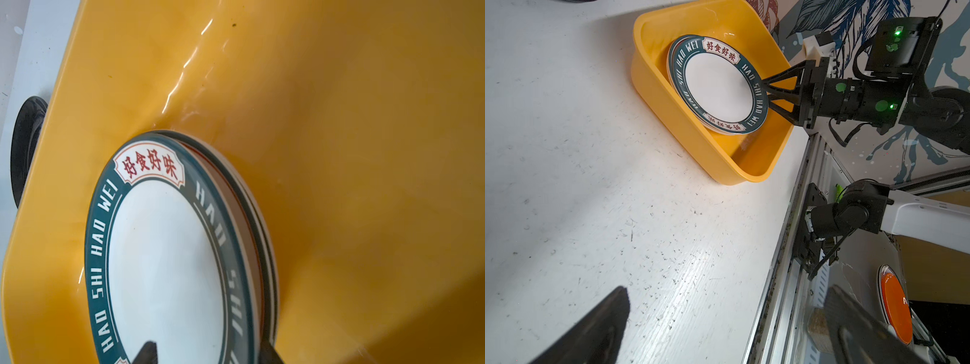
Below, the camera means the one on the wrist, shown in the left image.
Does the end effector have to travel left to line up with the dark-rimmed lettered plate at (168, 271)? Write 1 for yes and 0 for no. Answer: 1
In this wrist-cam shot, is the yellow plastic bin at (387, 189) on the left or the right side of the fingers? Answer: right
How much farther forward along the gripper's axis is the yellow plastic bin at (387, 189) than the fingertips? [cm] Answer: 3.9
